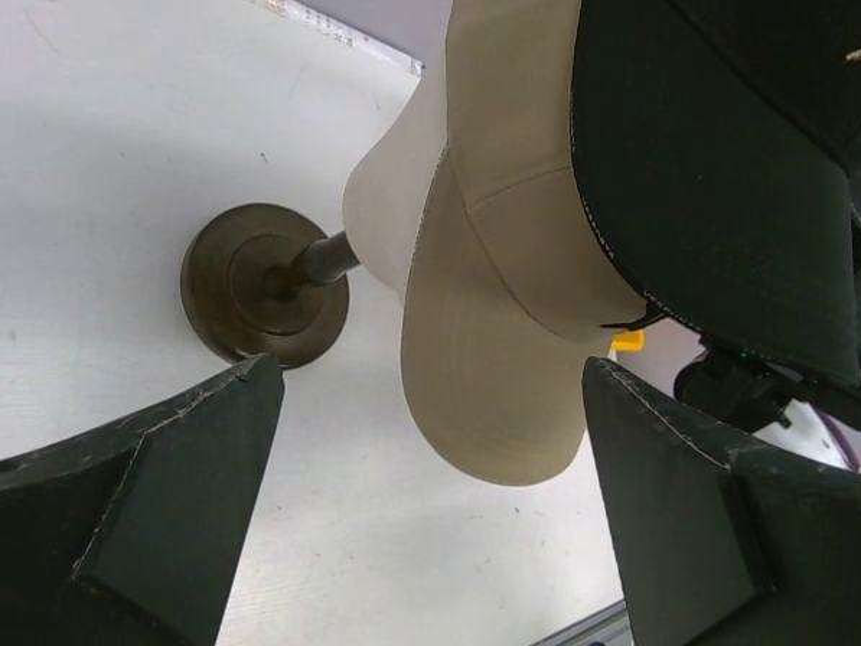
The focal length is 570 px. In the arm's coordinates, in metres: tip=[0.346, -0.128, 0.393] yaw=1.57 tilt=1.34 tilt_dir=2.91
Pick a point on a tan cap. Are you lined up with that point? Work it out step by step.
Tan cap: at (463, 212)
Spot straight below the gripper: (83, 456)
Offset right in the image ≈ 0.043 m
Offset up in the image ≈ 0.076 m
Image right, in the arm's axes = (cos(yaw), sin(yaw)) = (cos(1.57), sin(1.57)) = (0.001, 1.000)
Image up, in the arm's axes = (-sin(yaw), cos(yaw)) = (-1.000, 0.001)
Move = offset right × image right + offset up × image up = 0.043 × (0.001, 1.000) + 0.076 × (-1.000, 0.001) = (-0.076, 0.043) m
New position = tip + move = (0.346, -0.128) + (-0.076, 0.043) = (0.270, -0.085) m
Distance to move = √((-0.076)² + 0.043²) = 0.087 m
Lined up (within 0.02 m)? 0.087 ≥ 0.02, so no
